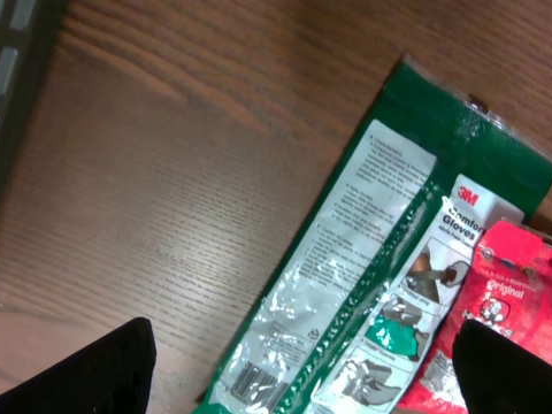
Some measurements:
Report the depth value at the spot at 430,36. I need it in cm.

23.8cm

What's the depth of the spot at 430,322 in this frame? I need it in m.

0.259m

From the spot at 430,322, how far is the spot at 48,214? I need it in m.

0.280m

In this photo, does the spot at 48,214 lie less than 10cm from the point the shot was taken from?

no

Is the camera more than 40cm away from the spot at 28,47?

no

